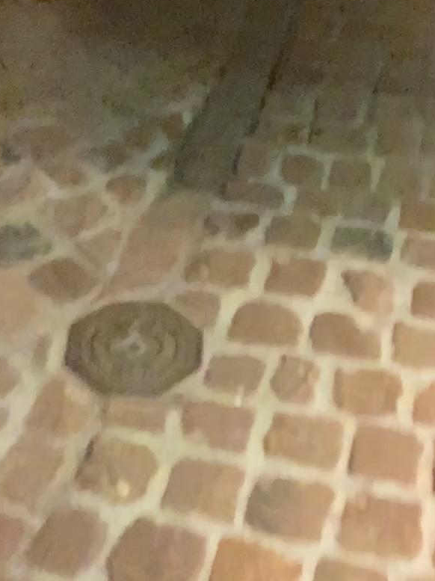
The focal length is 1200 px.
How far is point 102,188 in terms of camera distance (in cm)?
201

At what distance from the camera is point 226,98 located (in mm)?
2247

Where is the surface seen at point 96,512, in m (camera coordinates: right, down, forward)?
(-0.15, 0.27, 1.51)

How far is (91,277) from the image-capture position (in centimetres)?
184

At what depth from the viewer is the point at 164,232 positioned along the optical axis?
1.94m

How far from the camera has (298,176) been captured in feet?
6.77

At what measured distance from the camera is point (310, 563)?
1.45 meters

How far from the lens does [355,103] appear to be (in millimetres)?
2246

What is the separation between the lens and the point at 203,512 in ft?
4.95

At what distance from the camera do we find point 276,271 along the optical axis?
187 centimetres
